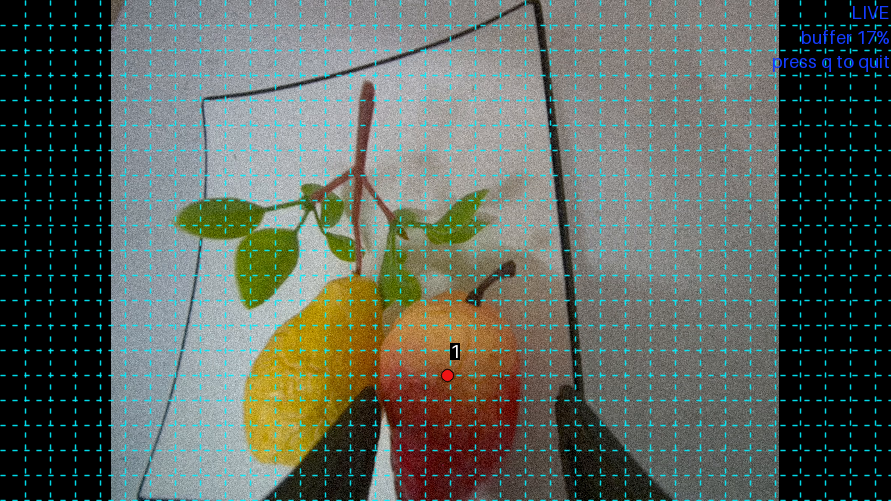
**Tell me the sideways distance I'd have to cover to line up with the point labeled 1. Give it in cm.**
left: 0.4 centimeters

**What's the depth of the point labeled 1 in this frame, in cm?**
8.1 centimeters

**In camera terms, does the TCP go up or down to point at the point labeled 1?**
up

